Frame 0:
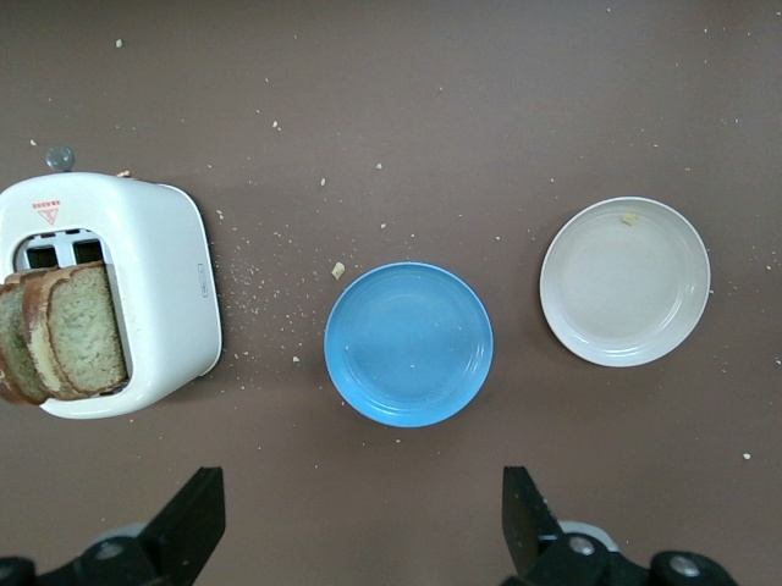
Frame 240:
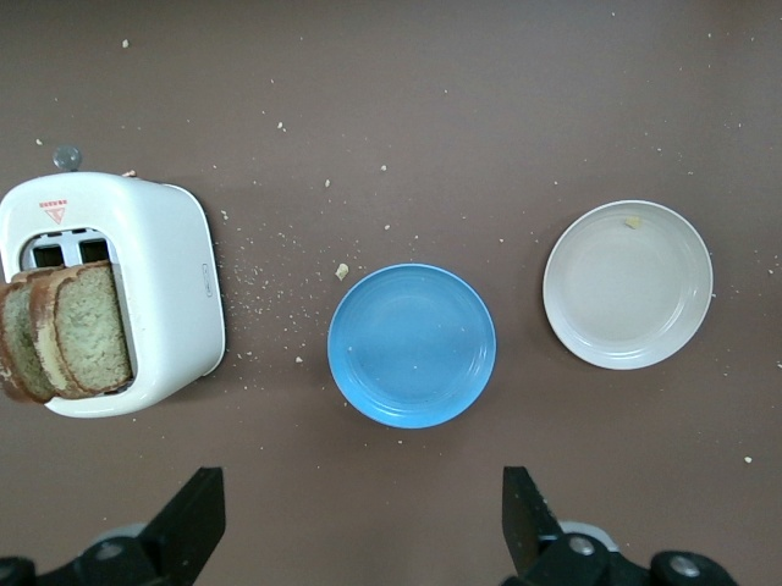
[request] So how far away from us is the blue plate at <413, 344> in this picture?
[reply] 22.6 inches or so.
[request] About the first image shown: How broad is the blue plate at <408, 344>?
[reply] I'd estimate 7.8 inches.
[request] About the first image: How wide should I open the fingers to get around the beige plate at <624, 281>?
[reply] The beige plate at <624, 281>: about 7.9 inches.
